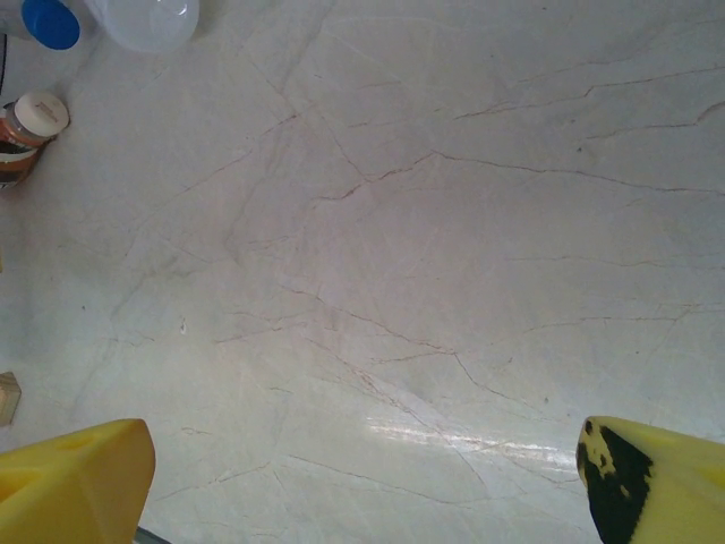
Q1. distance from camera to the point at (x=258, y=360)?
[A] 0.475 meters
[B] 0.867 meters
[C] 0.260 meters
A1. [C] 0.260 meters

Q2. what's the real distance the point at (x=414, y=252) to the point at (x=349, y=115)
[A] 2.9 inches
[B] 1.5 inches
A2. [A] 2.9 inches

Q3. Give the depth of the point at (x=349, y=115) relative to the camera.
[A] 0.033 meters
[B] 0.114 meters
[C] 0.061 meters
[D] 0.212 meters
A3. [D] 0.212 meters

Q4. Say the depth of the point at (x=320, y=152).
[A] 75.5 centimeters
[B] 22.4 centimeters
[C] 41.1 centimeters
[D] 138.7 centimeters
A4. [B] 22.4 centimeters

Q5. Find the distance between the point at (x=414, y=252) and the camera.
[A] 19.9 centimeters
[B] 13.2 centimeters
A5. [A] 19.9 centimeters

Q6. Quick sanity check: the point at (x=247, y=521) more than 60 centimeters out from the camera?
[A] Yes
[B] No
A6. [B] No

